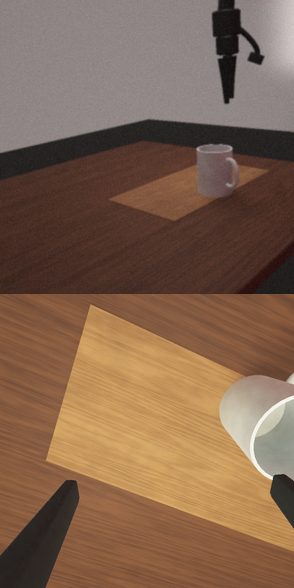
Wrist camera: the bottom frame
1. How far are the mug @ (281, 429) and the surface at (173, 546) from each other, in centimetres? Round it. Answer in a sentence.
distance from the mug @ (281, 429) to the surface at (173, 546) is roughly 25 cm
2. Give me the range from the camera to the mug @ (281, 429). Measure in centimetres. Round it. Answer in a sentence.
The z-distance from the camera to the mug @ (281, 429) is 29 cm.
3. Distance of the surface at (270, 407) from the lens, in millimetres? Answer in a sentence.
The surface at (270, 407) sits 192 mm from the camera.
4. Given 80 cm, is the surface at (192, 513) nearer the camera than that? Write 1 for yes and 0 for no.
1
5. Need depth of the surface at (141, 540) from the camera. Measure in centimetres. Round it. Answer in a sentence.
Measured from the camera, the surface at (141, 540) is 39 cm away.
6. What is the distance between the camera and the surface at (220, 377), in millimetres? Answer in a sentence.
The distance between the lens and the surface at (220, 377) is 288 mm.
